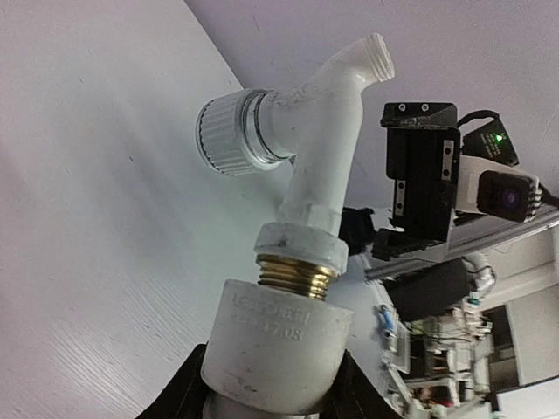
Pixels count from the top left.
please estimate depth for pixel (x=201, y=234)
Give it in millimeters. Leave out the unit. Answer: 436
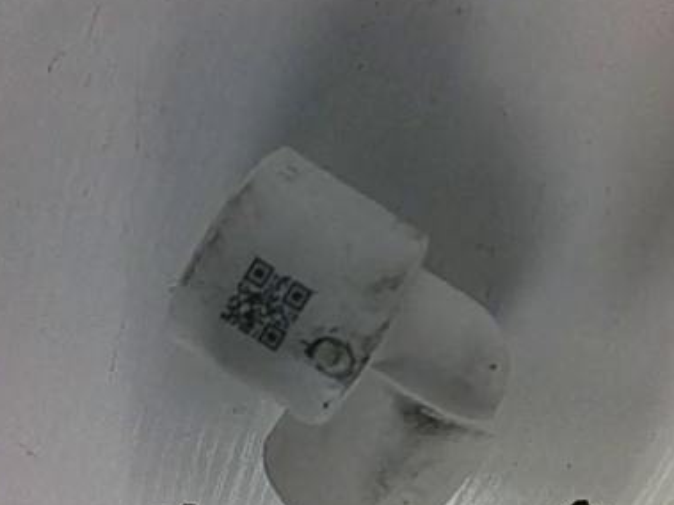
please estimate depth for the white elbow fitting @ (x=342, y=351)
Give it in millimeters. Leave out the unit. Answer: 83
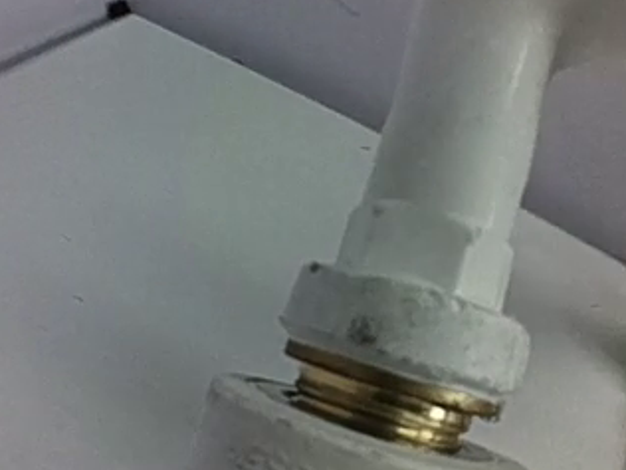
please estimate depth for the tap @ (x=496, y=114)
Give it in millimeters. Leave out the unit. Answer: 70
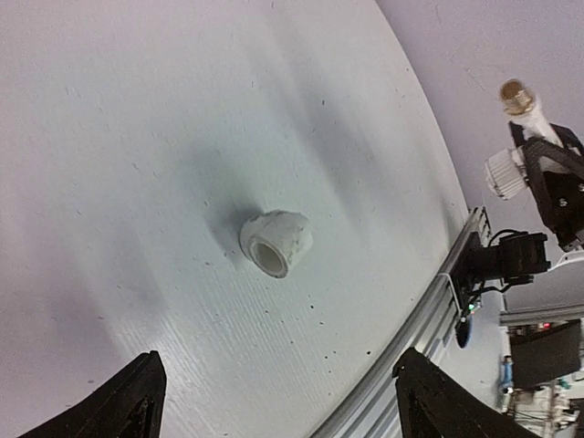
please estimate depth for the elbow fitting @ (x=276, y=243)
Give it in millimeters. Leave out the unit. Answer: 187
